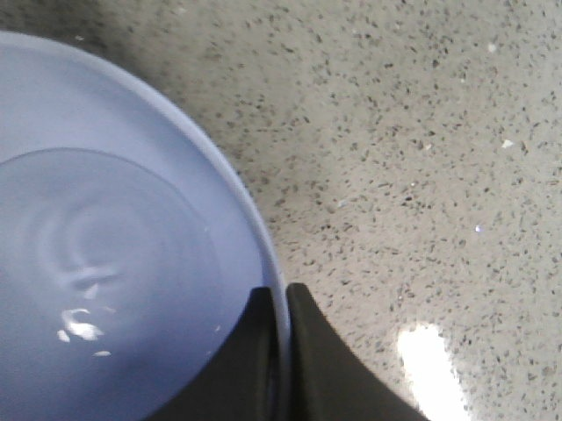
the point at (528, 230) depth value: 18.7 centimeters
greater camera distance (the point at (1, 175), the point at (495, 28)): the point at (495, 28)
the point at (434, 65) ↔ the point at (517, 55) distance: 3.7 centimeters
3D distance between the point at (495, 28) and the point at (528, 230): 8.7 centimeters
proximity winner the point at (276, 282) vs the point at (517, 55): the point at (276, 282)
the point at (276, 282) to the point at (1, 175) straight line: 10.3 centimeters
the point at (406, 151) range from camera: 18.3 centimeters
